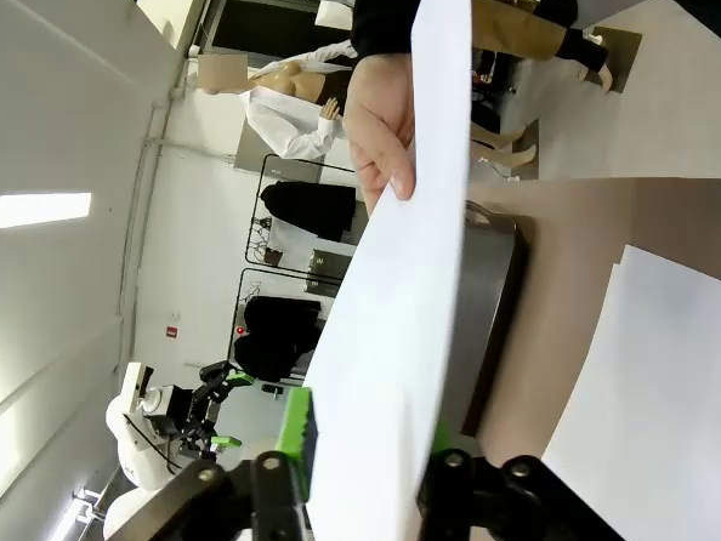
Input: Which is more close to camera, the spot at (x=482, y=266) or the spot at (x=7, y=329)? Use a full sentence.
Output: Measured from the camera, the closer of the spot at (x=482, y=266) and the spot at (x=7, y=329) is the spot at (x=482, y=266).
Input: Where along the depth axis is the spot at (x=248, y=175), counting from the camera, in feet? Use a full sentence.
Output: Judging by eye, the spot at (x=248, y=175) is 13.8 feet from the camera.
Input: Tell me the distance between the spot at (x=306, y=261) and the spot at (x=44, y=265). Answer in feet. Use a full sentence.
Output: The spot at (x=44, y=265) lies at a distance from the spot at (x=306, y=261) of about 8.3 feet.
